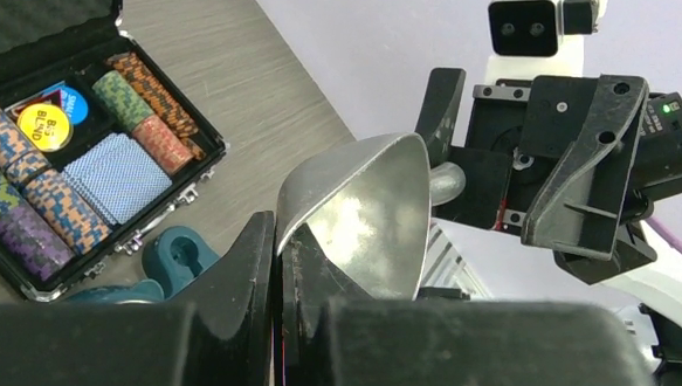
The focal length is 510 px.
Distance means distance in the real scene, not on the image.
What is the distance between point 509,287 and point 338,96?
44.6cm

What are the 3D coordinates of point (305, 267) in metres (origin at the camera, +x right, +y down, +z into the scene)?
(-0.007, 0.014, 0.100)

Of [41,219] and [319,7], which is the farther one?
[319,7]

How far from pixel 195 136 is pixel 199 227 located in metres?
0.113

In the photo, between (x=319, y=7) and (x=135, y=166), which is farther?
(x=319, y=7)

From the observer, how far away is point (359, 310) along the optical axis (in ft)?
0.126

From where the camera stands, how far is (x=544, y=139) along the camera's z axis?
31.5 centimetres

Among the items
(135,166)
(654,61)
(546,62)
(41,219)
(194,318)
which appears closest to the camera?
(194,318)

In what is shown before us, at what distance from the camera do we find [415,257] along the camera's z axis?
222 millimetres

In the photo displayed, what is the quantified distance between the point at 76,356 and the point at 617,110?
30.6cm

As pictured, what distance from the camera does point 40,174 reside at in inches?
17.56

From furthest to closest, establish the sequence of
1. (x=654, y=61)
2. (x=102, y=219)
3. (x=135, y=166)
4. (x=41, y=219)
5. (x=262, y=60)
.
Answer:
(x=262, y=60) > (x=654, y=61) > (x=135, y=166) > (x=102, y=219) > (x=41, y=219)

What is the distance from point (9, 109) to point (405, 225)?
0.458 meters

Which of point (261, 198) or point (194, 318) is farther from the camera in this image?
point (261, 198)

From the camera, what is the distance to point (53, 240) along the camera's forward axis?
0.431m

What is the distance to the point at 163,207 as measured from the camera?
0.530 metres

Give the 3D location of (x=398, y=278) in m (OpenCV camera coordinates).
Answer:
(0.023, 0.036, 0.220)

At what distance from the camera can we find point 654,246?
0.450 m

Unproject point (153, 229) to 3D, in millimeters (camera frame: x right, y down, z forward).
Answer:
(-211, 42, 553)

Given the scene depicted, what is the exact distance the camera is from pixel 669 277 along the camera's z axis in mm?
461

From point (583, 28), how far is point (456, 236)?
25.38 inches

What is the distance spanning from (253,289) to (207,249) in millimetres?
483

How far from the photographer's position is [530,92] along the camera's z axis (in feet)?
1.061
